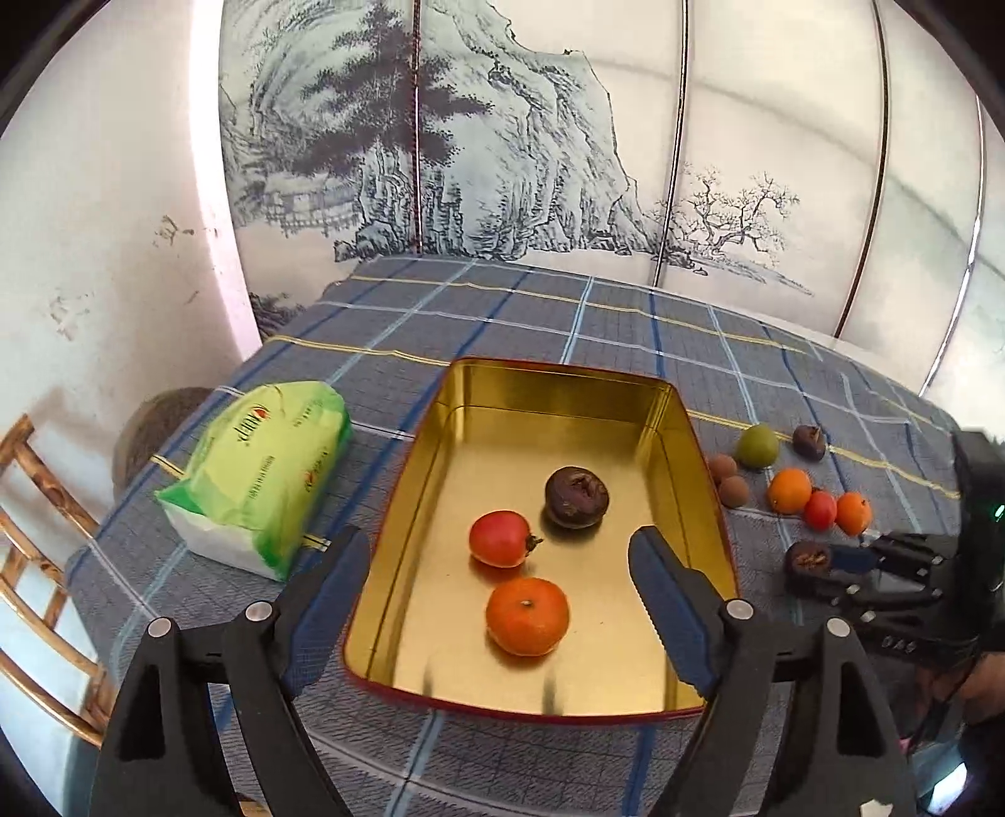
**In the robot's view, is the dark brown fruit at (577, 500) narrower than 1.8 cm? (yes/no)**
no

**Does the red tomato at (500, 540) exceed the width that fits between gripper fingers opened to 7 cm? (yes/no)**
no

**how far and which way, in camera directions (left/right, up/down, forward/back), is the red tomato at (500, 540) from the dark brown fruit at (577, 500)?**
4.6 cm left / 1.6 cm down / 2.6 cm back

